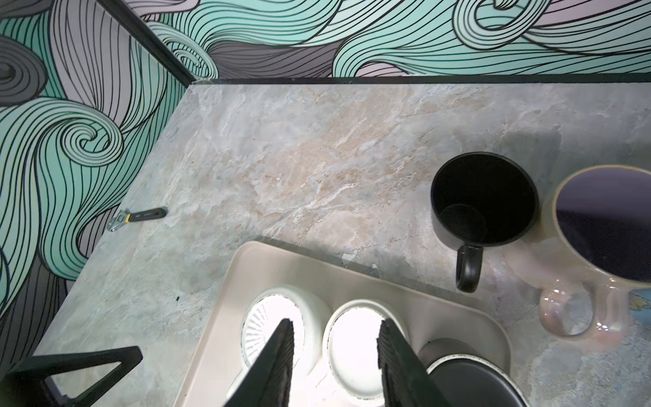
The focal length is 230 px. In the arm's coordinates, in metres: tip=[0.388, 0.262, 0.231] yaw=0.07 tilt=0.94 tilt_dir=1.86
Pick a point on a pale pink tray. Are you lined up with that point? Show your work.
Pale pink tray: at (265, 266)
Spot straight below the gripper: (382, 319)
Gap right in the picture ≈ -0.175 m
Gap up in the picture ≈ 0.070 m
Picture right, in the arm's axes = (cos(yaw), sin(yaw)) = (cos(0.07), sin(0.07)) = (0.998, 0.070)
Picture up, in the arm's axes = (-sin(yaw), cos(yaw)) = (-0.070, 0.998)
Move = gap right × picture right + gap up × picture up = -0.175 × (0.998, 0.070) + 0.070 × (-0.070, 0.998) = (-0.180, 0.058) m
New position = tip + move = (0.388, 0.262) + (-0.180, 0.058) = (0.208, 0.320) m
Distance to move = √((-0.180)² + 0.058²) = 0.189 m
Lined up (within 0.02 m)? 0.189 ≥ 0.02, so no
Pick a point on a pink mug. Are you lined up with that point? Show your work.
Pink mug: at (561, 250)
Spot straight below the gripper: (382, 319)
Gap right in the picture ≈ 0.152 m
Gap up in the picture ≈ 0.048 m
Picture right, in the arm's axes = (cos(yaw), sin(yaw)) = (cos(0.07), sin(0.07)) = (0.998, 0.070)
Picture up, in the arm's axes = (-sin(yaw), cos(yaw)) = (-0.070, 0.998)
Move = gap right × picture right + gap up × picture up = 0.152 × (0.998, 0.070) + 0.048 × (-0.070, 0.998) = (0.148, 0.059) m
New position = tip + move = (0.388, 0.262) + (0.148, 0.059) = (0.536, 0.321) m
Distance to move = √(0.148² + 0.059²) = 0.159 m
Lined up (within 0.02 m)? 0.159 ≥ 0.02, so no
